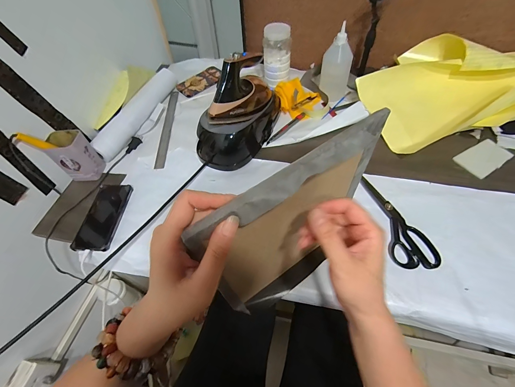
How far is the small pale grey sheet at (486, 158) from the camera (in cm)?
61.0
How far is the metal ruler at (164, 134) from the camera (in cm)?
76.8
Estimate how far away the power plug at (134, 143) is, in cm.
71.9
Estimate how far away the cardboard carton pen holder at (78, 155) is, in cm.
62.9
